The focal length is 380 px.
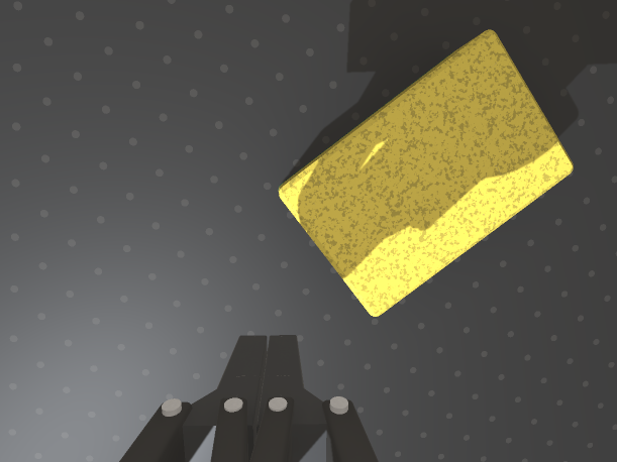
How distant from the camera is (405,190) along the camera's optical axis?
150 millimetres

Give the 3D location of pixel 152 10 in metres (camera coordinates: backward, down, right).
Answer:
(-0.161, -0.095, -0.067)

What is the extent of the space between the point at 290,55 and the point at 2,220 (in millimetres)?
150

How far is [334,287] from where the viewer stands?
18.8cm

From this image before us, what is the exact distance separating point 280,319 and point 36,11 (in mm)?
173

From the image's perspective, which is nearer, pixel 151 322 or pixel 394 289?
pixel 394 289

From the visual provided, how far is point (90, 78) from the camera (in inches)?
6.41

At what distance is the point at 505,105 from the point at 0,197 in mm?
220

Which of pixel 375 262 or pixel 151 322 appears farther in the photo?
pixel 151 322

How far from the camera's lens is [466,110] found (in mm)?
147

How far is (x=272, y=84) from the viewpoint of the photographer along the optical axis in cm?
17.0

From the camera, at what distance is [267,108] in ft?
0.563

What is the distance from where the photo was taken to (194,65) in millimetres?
166

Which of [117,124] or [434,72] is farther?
[117,124]

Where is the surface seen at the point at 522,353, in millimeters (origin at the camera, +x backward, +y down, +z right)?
(-204, 66, 115)

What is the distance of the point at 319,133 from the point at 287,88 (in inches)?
0.98

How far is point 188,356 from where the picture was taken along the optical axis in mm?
187
